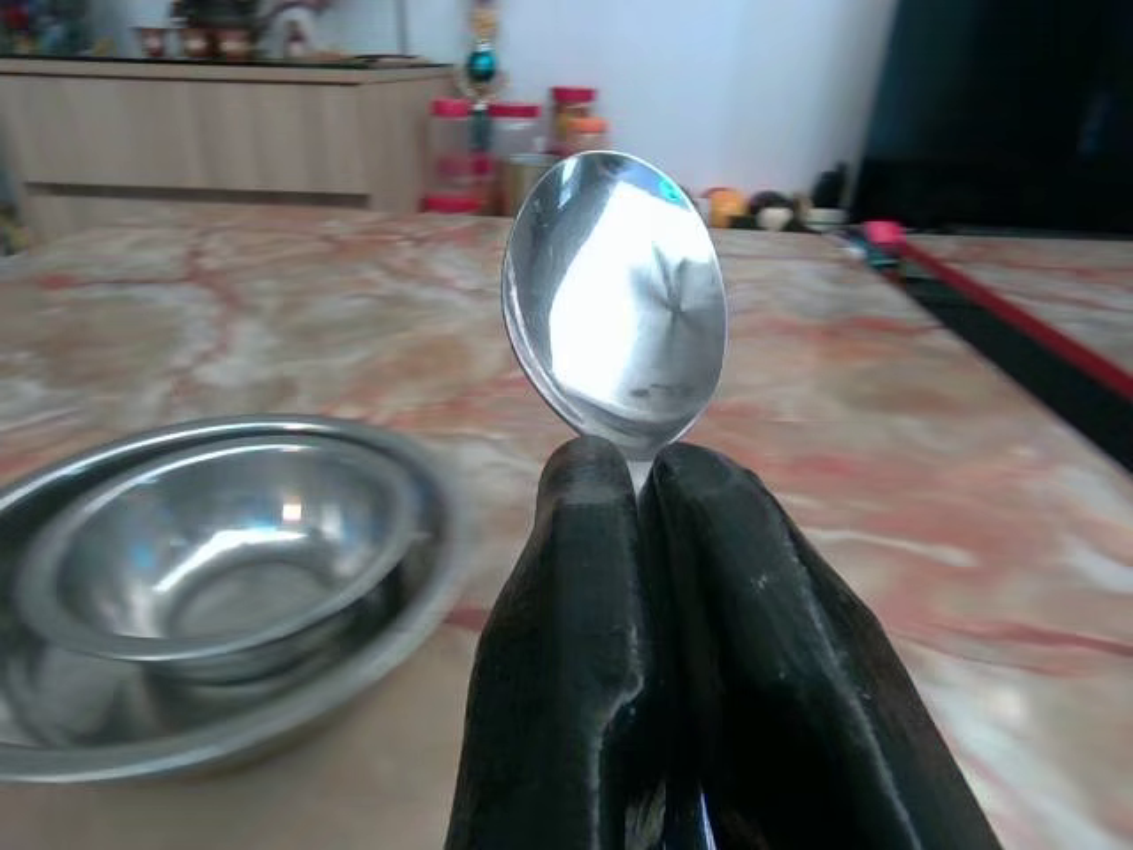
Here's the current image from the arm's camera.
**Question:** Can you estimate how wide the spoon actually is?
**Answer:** Around 47 millimeters, I'd say.

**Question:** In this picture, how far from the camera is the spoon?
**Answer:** Close to 121 millimeters.

